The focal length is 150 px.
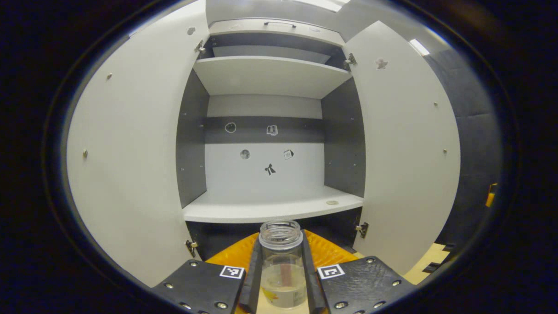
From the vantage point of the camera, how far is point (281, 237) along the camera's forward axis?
0.366 ft

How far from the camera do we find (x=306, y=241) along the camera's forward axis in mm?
113

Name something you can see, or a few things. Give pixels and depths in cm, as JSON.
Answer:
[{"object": "cabinet", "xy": [267, 211], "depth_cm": 33.3}]

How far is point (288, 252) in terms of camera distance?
0.329 ft

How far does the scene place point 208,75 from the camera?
37.6cm

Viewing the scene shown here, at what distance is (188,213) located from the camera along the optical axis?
0.273 metres

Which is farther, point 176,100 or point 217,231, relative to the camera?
point 217,231

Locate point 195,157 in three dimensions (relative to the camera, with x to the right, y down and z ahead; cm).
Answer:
(-27.5, 0.1, 42.9)

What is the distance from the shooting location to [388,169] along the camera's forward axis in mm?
281

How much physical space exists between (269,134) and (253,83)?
0.242m

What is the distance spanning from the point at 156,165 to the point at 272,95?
553mm

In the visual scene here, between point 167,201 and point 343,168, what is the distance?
0.534 metres

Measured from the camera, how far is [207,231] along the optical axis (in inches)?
16.50

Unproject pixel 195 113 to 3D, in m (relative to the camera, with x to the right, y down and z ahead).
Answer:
(-0.271, -0.161, 0.402)

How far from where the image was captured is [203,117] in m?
0.492

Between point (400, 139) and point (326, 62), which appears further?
point (326, 62)

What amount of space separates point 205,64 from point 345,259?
0.538 metres

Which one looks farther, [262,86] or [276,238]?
[262,86]
